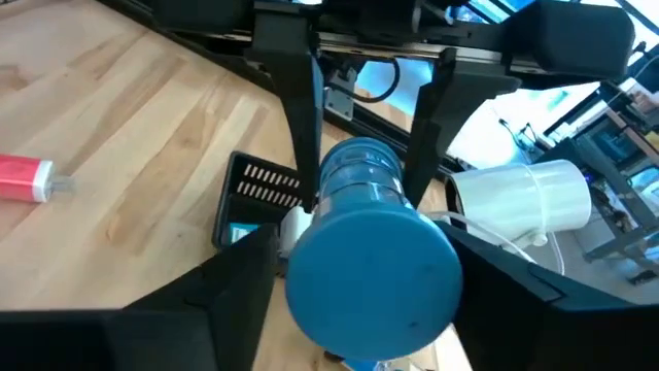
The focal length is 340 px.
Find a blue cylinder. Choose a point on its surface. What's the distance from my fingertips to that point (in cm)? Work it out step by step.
Where the fingertips would meet: pixel (360, 240), depth ≈ 10.9 cm
Blue cylinder: pixel (374, 276), depth ≈ 7.9 cm
Ahead = object depth − fingertip depth = 7.9 − 10.9 = -3.0 cm
Right of the fingertips ≈ 0.0 cm
Down from the fingertips ≈ 0.4 cm
Total distance = √(ahead² + right² + down²) = √((-3.0)² + 0.0² + 0.4²) = 3.0 cm
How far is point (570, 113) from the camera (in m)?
3.482
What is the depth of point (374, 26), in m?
0.134
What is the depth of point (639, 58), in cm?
299.0
